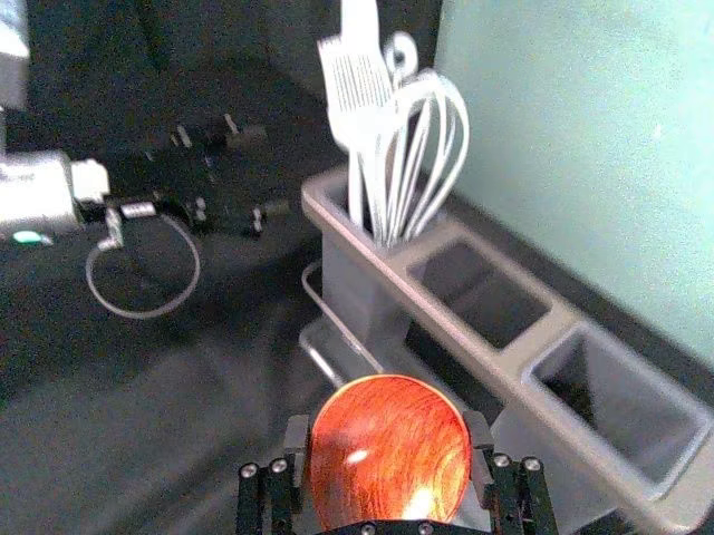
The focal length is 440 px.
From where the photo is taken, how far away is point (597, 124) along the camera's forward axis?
669 mm

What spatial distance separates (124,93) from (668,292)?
903 mm

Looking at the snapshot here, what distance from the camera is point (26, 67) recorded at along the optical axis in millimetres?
200

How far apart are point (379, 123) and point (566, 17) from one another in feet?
1.953

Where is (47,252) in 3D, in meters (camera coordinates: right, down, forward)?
(-0.294, -0.015, 0.414)

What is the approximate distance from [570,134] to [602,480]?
2.202ft

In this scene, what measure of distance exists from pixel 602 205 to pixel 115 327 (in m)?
0.721

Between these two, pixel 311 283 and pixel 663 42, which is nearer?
pixel 311 283

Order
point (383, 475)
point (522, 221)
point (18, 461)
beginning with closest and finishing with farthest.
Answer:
point (383, 475), point (18, 461), point (522, 221)

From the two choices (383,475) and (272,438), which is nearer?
(383,475)

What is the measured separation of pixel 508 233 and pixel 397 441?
39.1 centimetres

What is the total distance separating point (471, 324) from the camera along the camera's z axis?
0.680ft

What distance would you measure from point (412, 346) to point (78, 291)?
30.0cm

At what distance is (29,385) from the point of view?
0.333m

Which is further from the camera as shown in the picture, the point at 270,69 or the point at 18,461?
the point at 270,69

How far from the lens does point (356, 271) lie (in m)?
0.263

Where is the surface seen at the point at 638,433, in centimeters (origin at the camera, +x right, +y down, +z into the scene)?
(13.0, 7.6, 20.1)

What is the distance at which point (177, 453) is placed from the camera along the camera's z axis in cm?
31.0

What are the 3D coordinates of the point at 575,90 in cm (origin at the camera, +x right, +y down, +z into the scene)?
(33.7, -27.4, 67.2)

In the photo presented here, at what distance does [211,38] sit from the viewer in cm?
69.8

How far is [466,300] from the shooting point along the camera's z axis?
0.220m

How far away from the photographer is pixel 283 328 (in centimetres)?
38.1

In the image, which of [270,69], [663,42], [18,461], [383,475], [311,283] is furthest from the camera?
[270,69]
